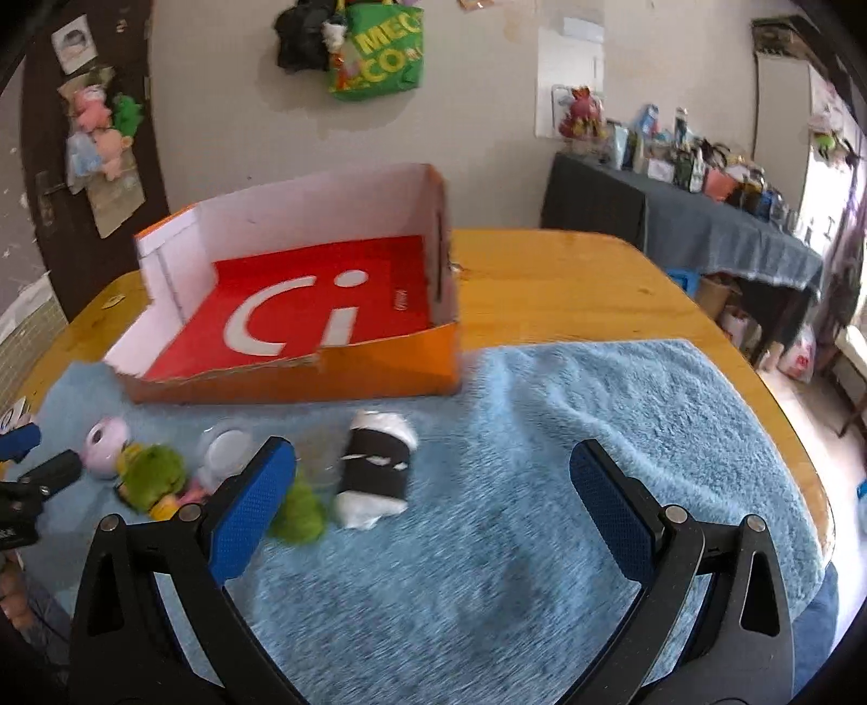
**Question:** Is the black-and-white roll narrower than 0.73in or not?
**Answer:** no

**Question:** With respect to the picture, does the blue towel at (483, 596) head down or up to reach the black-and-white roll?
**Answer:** up

